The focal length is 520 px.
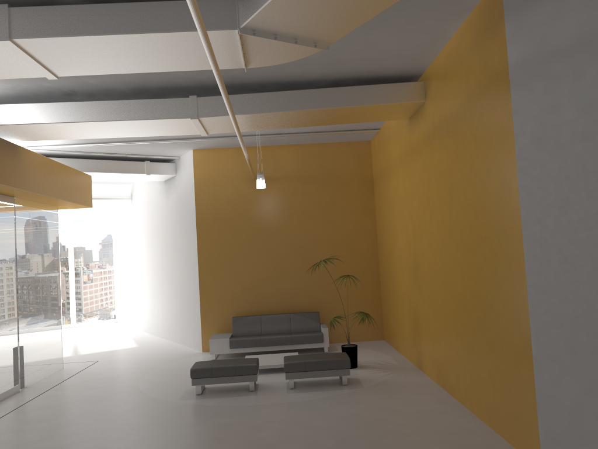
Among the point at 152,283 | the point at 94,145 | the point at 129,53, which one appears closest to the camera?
the point at 129,53

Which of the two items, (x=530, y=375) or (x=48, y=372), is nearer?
(x=530, y=375)

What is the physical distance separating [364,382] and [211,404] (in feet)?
7.64

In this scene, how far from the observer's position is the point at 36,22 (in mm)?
4684

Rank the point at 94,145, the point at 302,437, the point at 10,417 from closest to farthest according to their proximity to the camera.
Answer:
the point at 302,437
the point at 10,417
the point at 94,145

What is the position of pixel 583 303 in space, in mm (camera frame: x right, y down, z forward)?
(2317, 640, 4223)

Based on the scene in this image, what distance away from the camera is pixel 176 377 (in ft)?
29.7

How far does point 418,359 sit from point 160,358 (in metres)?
5.47

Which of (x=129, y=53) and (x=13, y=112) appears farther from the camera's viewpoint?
(x=13, y=112)

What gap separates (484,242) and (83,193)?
8.33 metres

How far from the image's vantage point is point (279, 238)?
38.0ft

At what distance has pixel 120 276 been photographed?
697 inches

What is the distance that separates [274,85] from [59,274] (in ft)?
20.3

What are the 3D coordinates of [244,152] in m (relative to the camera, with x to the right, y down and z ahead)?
(-0.90, -1.20, 8.60)

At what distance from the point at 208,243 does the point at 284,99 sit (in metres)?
5.07

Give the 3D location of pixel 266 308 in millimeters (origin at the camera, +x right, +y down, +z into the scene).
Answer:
(-719, 1860, 11492)

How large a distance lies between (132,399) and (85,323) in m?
11.0

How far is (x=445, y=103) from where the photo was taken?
6548mm

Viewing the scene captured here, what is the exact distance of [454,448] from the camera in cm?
518

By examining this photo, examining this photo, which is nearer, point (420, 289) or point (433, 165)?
point (433, 165)

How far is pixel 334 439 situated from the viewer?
18.4 feet

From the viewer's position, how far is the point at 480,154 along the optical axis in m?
5.52

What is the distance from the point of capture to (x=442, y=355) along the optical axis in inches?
286
